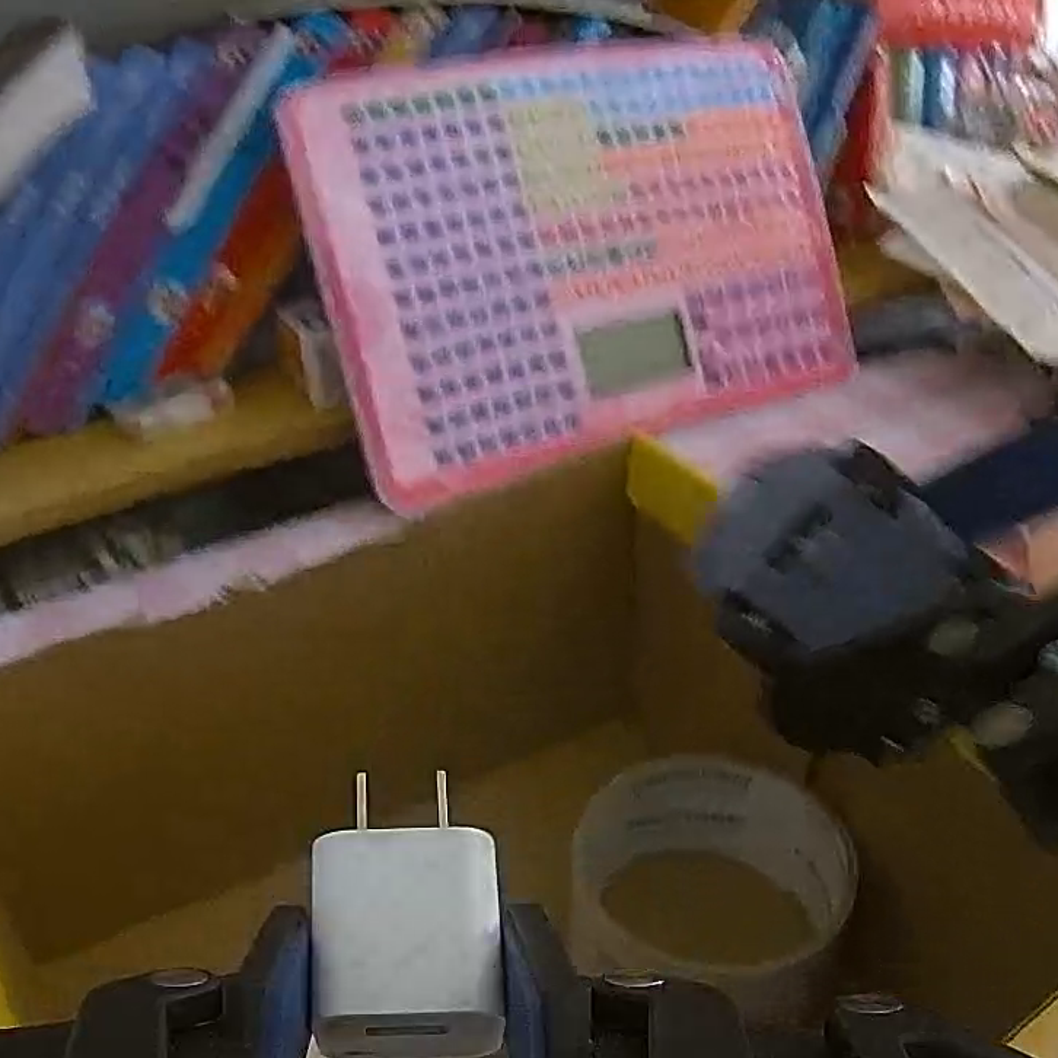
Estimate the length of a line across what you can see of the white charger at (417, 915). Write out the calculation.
Physical size ~ 2.5 cm
Opposite edges: (312, 919), (498, 912)
Apparent size = sqrt((498 - 312)**2 + (919 - 912)**2) = 186 px
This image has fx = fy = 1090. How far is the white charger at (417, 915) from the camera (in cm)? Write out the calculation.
Distance = focal length * physical size / apparent size = 1090 * 2.5 / 186 = 14.7 cm
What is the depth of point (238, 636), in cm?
30.3
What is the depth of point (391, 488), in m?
0.52
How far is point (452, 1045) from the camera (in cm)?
13.6
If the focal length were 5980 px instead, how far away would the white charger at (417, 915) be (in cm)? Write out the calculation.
Distance = focal length * physical size / apparent size = 5980 * 2.5 / 186 = 80.4 cm
